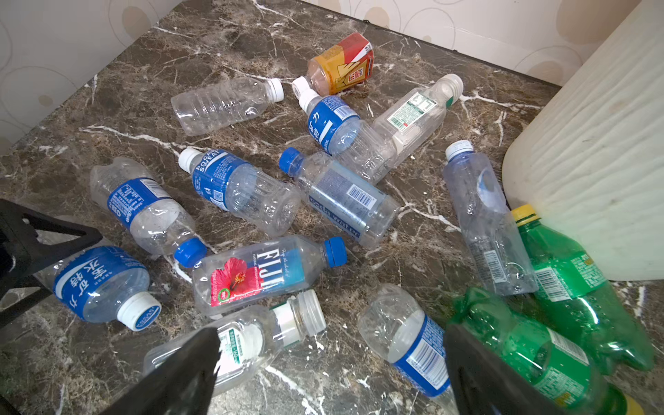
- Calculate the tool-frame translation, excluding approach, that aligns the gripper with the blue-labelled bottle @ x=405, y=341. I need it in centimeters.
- 6.9 cm to the right; 11.2 cm down
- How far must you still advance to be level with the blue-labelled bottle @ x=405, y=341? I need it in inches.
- Approximately 2.9 in
